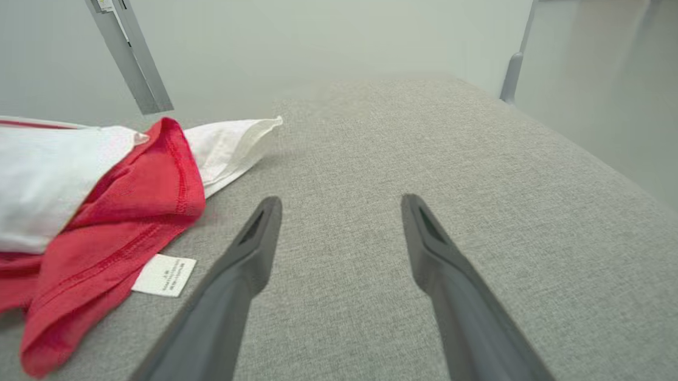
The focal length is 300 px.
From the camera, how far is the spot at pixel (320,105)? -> 36.5 cm
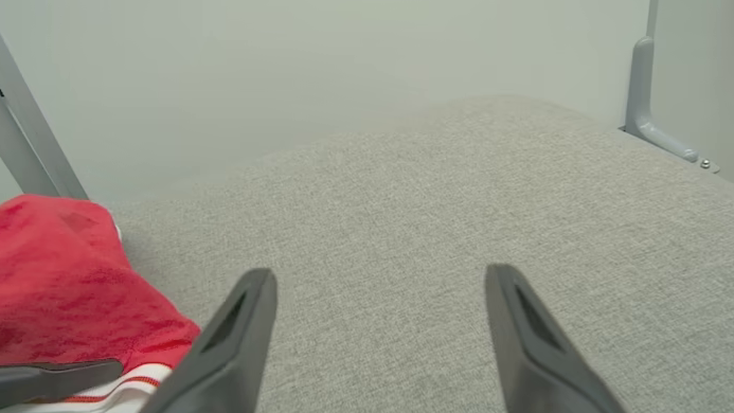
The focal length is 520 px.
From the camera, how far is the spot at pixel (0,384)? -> 20.6 cm
